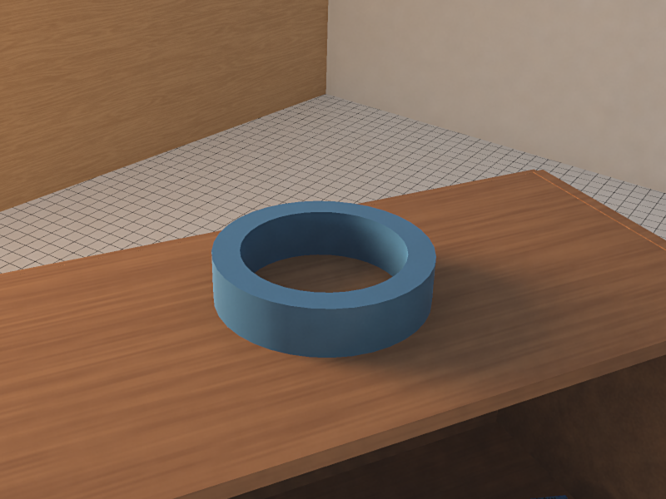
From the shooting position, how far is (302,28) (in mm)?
4102

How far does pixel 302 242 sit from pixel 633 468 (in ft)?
0.798

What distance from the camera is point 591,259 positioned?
0.446m

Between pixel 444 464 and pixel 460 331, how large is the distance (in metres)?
0.237

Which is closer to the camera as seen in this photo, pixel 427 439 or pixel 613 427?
pixel 613 427

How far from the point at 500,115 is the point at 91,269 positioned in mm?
3532

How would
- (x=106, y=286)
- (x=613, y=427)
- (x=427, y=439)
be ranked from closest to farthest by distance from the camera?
(x=106, y=286)
(x=613, y=427)
(x=427, y=439)

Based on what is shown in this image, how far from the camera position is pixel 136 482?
0.298m

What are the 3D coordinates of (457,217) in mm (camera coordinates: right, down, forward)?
(69, -18, 483)

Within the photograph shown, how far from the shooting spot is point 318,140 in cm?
384.6

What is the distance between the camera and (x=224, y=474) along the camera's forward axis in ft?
0.992

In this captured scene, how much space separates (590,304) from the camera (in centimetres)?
40.7

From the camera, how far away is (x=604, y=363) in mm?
369

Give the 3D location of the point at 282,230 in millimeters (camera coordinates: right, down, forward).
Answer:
(-25, -9, 429)

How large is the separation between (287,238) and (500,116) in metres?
3.500

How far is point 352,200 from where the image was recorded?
130.58 inches

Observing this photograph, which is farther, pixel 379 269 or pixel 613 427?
pixel 613 427

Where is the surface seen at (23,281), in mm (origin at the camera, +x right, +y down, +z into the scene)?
(-145, 15, 411)

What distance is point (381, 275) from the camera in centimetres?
42.5

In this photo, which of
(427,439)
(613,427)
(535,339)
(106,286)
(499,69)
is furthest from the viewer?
(499,69)

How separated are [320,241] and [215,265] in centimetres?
7.4

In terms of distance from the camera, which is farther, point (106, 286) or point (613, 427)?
point (613, 427)

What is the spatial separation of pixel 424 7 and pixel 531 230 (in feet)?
11.665
